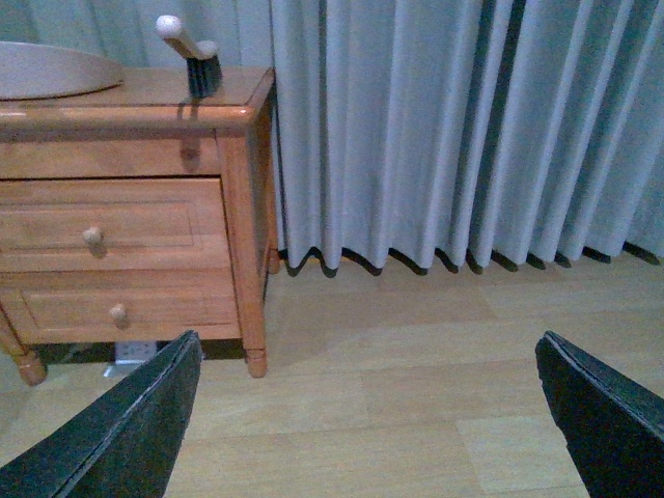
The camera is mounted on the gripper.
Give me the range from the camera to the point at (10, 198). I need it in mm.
Around 576mm.
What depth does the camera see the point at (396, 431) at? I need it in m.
Around 0.719m.
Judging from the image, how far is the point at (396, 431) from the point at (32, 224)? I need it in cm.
Around 66.4cm.
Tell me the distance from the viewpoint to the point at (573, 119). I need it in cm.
Around 89.4cm.
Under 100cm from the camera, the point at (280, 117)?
Yes.
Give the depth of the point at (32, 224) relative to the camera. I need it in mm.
Around 598mm.
